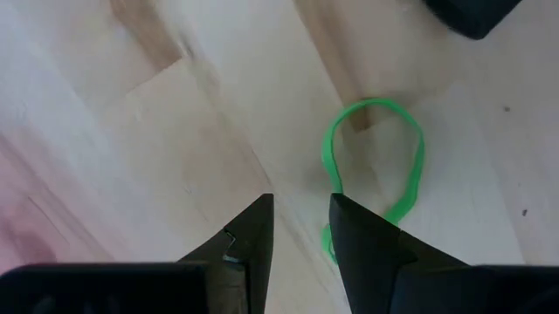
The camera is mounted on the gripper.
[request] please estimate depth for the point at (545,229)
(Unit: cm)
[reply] 11.9 cm.
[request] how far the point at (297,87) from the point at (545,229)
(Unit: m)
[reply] 0.121 m.
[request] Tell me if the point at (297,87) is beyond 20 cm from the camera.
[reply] Nope.
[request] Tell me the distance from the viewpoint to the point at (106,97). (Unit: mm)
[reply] 107 mm.
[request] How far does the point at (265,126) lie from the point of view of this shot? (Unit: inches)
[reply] 4.3 in.
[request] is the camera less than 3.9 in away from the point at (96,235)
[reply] Nope.
